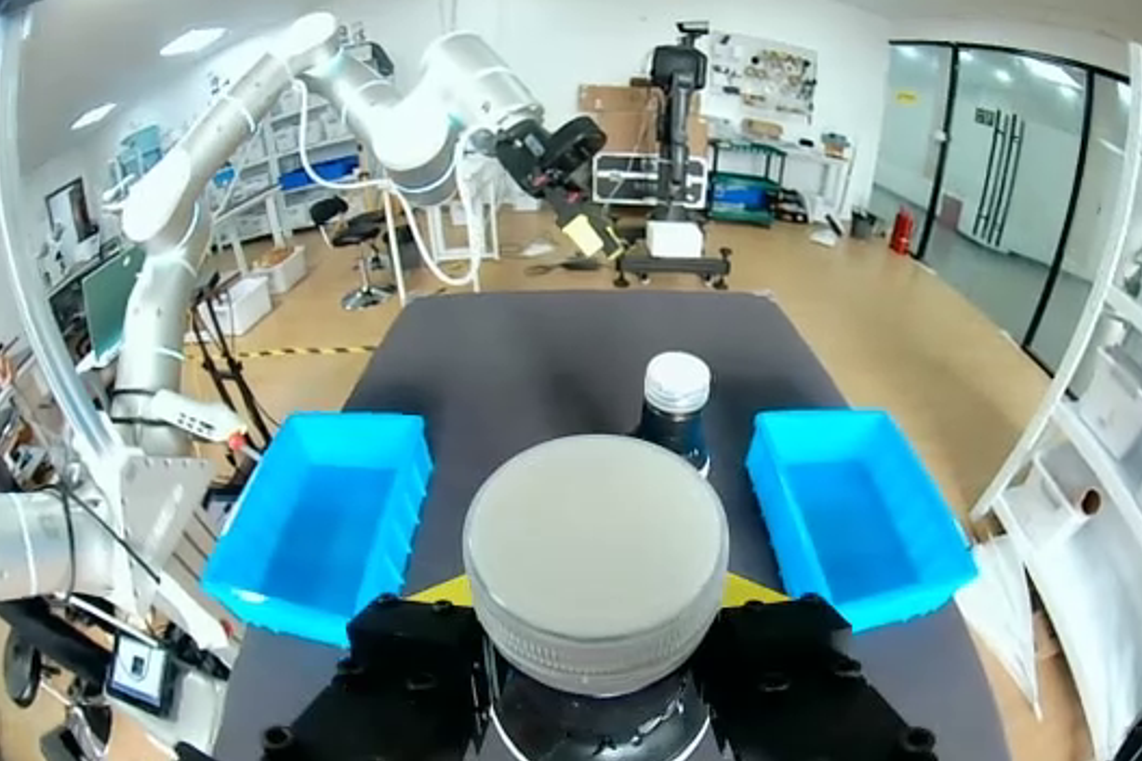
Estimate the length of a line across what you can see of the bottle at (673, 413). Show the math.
True size ≈ 3.6 cm
Opposite edges: (643, 412), (702, 414)
Apparent size = √((702 - 643)² + (414 - 412)²) = 59 px
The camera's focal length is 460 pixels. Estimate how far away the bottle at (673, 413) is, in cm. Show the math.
Depth = focal length · true size / apparent size = 460 · 3.6 / 59 = 28.1 cm
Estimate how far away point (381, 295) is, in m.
2.381
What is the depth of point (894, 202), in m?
3.696
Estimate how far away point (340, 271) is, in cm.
270.1
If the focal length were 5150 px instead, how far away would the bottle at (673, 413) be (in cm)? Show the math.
Depth = focal length · true size / apparent size = 5150 · 3.6 / 59 = 314.2 cm
